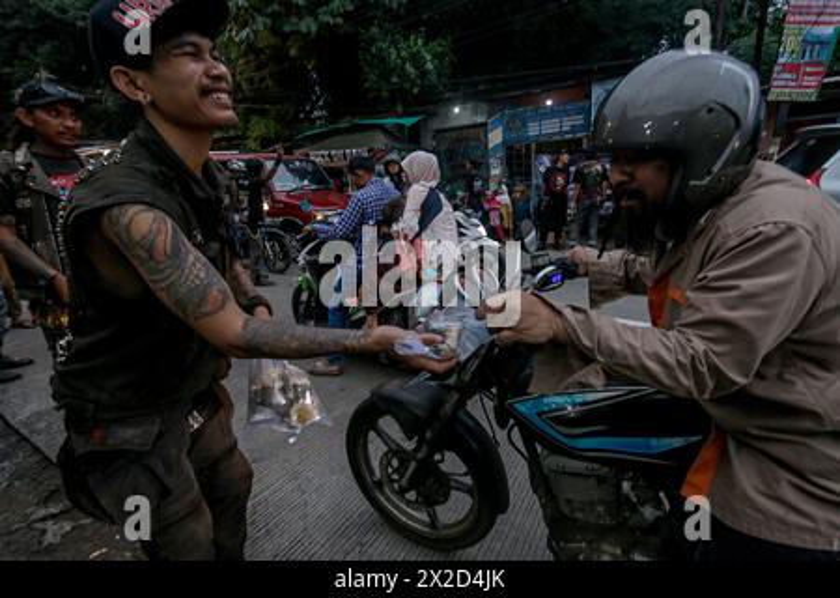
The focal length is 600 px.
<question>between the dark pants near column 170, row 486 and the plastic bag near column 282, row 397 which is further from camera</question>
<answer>The plastic bag</answer>
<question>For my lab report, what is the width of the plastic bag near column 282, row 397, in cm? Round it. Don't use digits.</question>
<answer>Eighteen centimetres</answer>
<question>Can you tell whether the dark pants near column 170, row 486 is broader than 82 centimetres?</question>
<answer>No</answer>
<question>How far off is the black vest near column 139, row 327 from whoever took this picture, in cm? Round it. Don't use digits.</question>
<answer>One hundred thirty centimetres</answer>
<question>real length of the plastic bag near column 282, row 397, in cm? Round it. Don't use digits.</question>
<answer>Twenty-six centimetres</answer>
